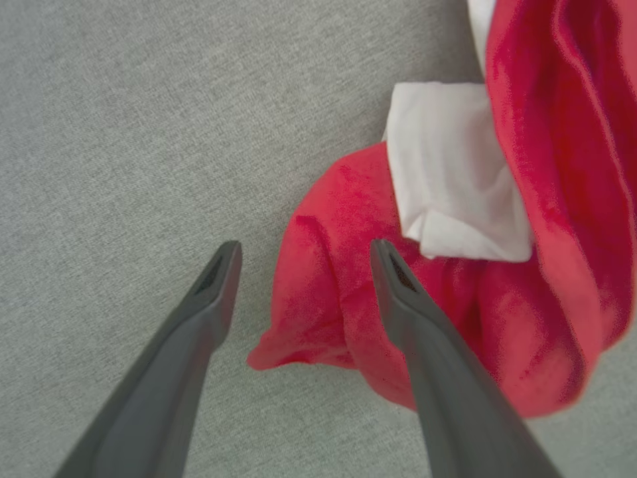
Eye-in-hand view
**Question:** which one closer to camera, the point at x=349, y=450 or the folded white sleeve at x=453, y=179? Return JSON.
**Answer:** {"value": "folded white sleeve at x=453, y=179"}

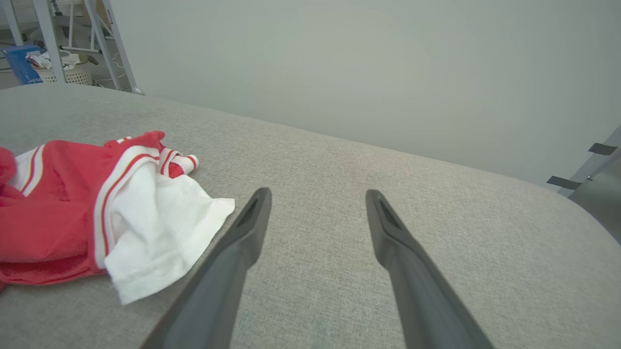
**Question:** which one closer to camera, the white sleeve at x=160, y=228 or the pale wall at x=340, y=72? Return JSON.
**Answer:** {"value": "white sleeve"}

